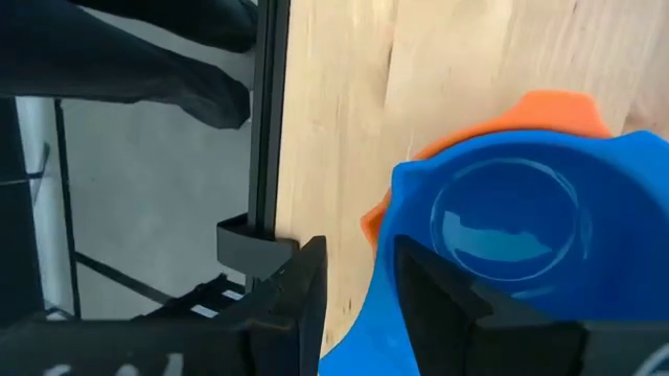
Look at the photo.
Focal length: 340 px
Query: Side offset from my fingertips to the small blue plastic measuring scoop?
A. left: 7 cm
B. right: 7 cm
Result: B.
Query: Please report the distance between the lens and the small blue plastic measuring scoop.
A. 13 cm
B. 25 cm
Result: A.
